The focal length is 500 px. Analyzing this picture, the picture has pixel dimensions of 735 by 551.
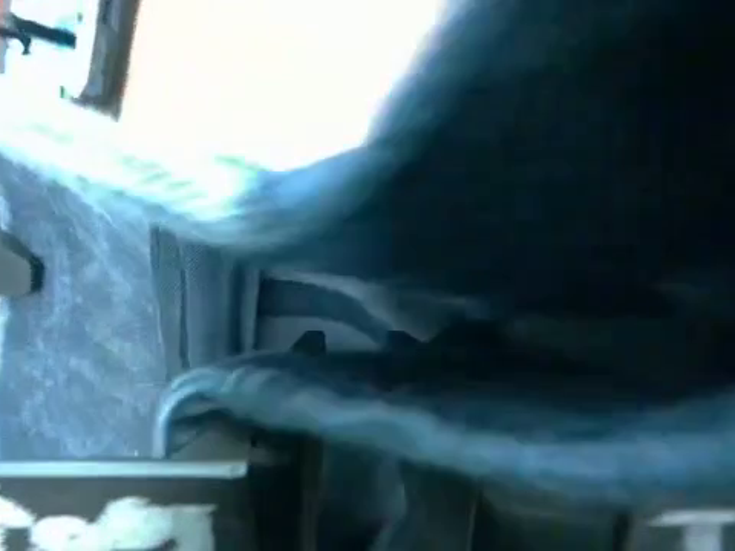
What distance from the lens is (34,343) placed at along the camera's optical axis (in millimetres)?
163

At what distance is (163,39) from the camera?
17.73 inches

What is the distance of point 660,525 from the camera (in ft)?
0.12

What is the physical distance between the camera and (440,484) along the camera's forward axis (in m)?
0.08

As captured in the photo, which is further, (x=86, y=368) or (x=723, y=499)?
(x=86, y=368)

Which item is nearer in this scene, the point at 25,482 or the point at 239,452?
the point at 25,482

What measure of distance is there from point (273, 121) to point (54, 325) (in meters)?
0.22

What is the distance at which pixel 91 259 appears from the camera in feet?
0.51

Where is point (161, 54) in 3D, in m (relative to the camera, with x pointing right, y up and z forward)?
(-0.195, 0.210, 0.452)

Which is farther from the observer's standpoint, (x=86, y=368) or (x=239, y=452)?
(x=86, y=368)

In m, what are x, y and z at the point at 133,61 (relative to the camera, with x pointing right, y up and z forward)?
(-0.246, 0.225, 0.499)

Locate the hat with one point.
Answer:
[564,230]

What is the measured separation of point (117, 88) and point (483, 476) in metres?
0.57

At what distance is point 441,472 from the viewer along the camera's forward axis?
0.250 ft

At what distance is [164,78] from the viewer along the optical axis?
44.6 centimetres

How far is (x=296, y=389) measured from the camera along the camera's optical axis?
7.6 cm

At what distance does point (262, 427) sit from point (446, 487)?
3.0 cm

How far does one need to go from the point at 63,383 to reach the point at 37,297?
0.101ft

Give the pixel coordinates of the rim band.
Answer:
(288,391)
